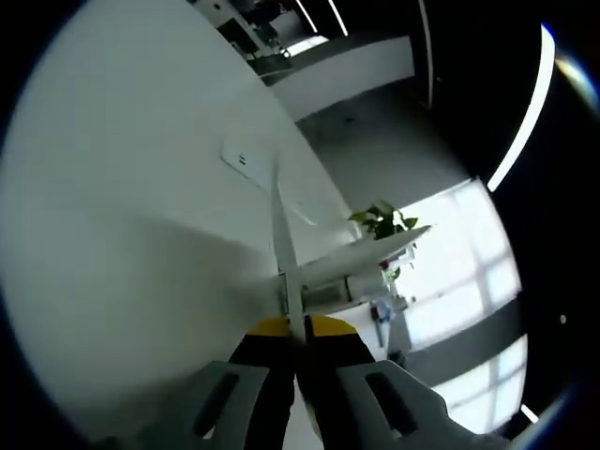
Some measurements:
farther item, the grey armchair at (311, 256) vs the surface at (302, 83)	No grey armchair visible.
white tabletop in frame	Yep.
